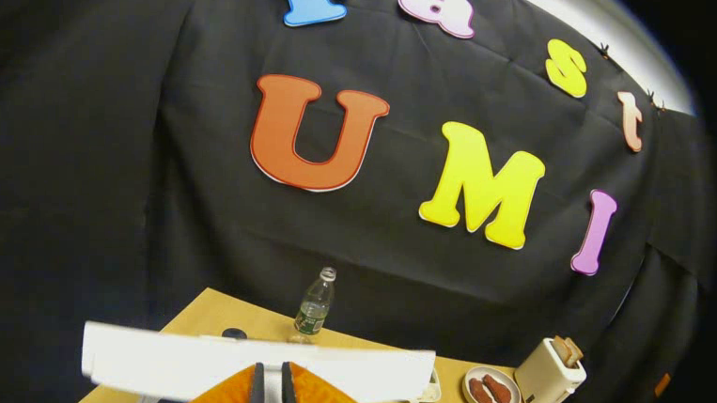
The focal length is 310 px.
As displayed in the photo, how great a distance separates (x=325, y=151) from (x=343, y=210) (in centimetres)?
17.4

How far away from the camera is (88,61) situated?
15.23 inches

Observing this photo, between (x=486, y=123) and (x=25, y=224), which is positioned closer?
(x=25, y=224)

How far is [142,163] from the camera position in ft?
2.04

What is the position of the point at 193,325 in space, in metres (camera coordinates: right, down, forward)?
(-0.345, 0.302, 0.518)

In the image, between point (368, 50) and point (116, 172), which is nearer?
point (116, 172)

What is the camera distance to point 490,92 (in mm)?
735

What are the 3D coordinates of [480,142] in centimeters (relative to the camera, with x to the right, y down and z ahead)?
(33.6, -18.4, 75.0)

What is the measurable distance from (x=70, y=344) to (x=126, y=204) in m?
0.51

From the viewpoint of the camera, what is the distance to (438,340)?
78.6 cm

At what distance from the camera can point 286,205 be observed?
736mm

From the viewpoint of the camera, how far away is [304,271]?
2.463ft

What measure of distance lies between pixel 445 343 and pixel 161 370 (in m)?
0.86

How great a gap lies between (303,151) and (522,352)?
3.417 ft

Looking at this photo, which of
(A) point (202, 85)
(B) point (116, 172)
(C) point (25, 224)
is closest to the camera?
(C) point (25, 224)

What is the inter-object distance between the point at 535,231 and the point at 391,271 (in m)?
0.44

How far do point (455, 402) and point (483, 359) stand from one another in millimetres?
373

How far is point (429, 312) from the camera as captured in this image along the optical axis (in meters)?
0.77

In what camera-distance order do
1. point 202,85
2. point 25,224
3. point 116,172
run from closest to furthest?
1. point 25,224
2. point 116,172
3. point 202,85

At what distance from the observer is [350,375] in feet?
0.53

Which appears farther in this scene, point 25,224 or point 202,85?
point 202,85

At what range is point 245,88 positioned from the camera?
70.5 cm

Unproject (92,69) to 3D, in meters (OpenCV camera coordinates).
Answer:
(-0.547, -0.372, 0.406)
